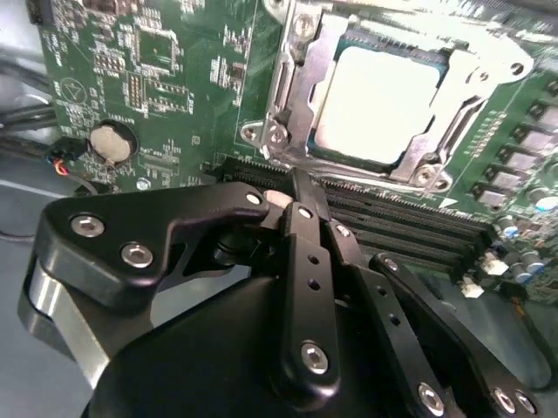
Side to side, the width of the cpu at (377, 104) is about 4.4 centimeters.
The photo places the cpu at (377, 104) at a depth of 13.9 centimeters.
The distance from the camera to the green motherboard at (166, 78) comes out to 15.2 centimeters.
